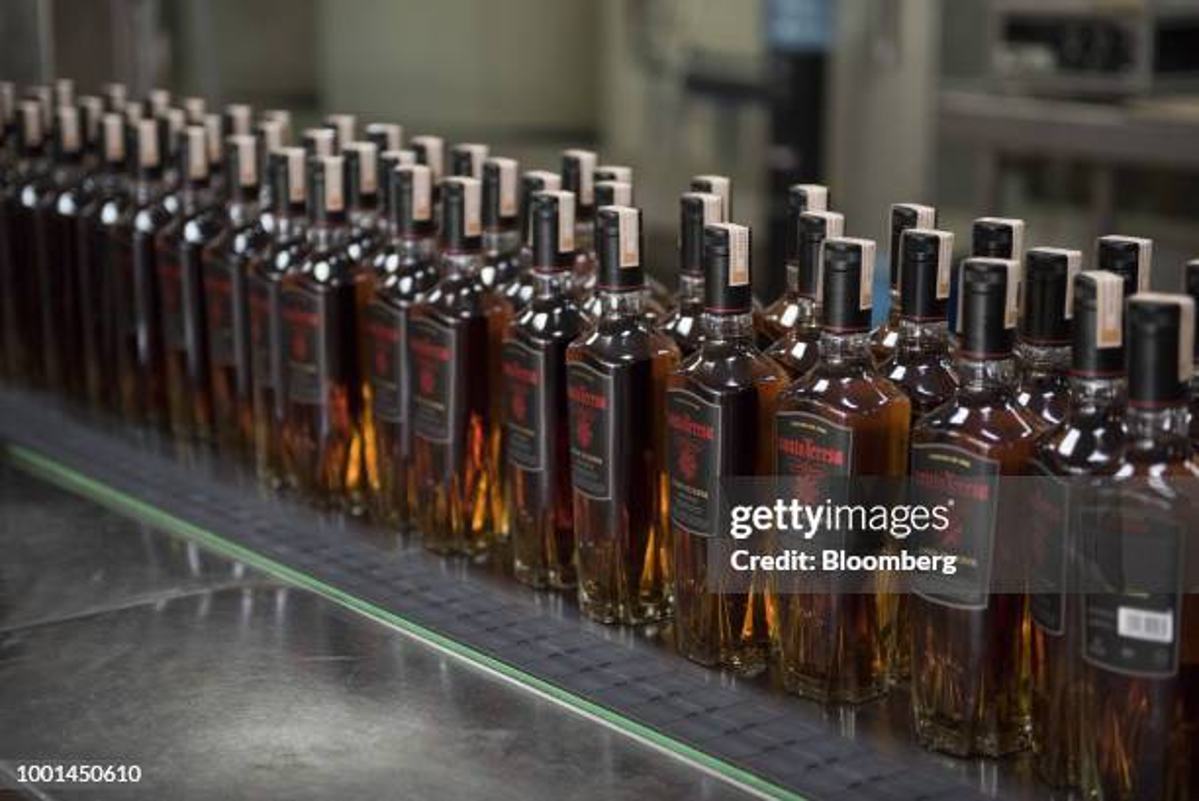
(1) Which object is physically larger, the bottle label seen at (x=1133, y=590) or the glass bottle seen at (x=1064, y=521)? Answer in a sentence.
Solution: The glass bottle comes out bigger.
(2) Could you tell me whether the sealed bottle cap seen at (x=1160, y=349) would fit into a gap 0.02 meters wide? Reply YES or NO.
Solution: NO
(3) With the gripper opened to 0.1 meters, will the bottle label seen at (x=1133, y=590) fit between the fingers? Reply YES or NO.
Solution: YES
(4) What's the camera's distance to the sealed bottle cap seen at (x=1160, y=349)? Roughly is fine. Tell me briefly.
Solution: About 1.4 meters.
